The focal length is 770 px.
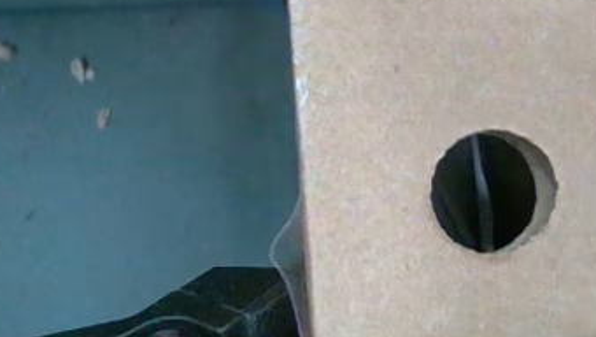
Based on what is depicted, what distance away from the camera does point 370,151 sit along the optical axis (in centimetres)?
11.5

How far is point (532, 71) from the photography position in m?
0.115

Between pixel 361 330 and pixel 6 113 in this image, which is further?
pixel 6 113

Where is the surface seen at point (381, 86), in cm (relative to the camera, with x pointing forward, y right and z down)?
(11.5, 1.3, -1.2)

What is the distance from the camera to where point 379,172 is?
115mm

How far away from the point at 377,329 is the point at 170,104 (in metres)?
0.239

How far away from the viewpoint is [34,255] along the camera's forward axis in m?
0.337

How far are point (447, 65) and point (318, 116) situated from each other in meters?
0.021

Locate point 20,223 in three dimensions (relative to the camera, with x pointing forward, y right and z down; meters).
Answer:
(0.336, -0.113, 0.024)

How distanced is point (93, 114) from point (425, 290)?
24.8cm

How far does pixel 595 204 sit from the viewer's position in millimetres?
114

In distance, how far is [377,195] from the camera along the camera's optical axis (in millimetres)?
114

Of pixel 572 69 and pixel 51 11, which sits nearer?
pixel 572 69

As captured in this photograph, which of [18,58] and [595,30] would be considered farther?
[18,58]

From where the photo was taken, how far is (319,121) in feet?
0.378

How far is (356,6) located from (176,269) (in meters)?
0.242

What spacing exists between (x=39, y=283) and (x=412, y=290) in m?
0.258

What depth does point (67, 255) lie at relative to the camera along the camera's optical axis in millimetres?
338

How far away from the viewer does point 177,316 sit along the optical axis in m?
0.120

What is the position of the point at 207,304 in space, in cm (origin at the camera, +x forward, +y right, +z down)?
(12.3, -1.4, 2.2)
